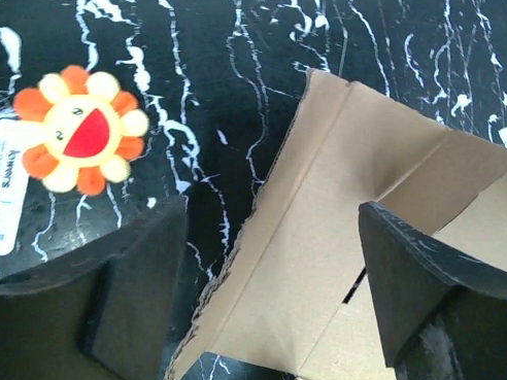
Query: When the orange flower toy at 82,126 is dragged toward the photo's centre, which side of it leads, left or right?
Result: Right
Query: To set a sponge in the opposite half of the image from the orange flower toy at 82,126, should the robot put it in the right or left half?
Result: Right
